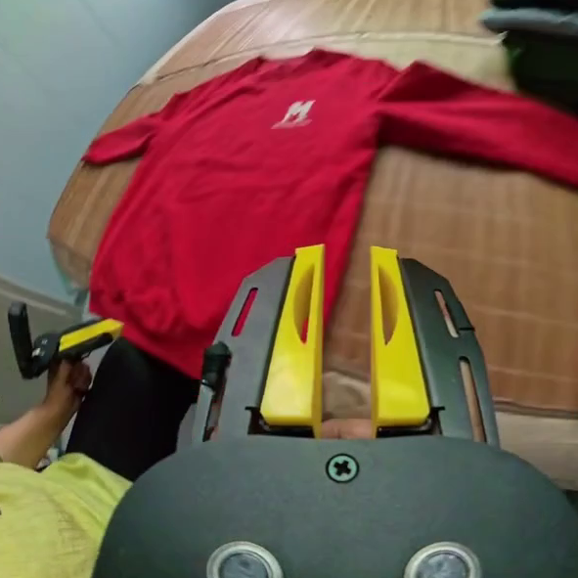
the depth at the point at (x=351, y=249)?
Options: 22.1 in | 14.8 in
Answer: 14.8 in
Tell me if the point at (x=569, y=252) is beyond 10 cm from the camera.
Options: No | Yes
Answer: Yes
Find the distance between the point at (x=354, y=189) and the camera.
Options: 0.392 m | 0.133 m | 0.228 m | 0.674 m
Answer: 0.392 m
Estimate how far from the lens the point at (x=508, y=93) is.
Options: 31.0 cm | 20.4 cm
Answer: 31.0 cm
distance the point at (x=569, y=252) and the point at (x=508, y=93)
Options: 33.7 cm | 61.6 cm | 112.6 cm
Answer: 33.7 cm
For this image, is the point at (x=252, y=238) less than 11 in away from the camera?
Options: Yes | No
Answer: No
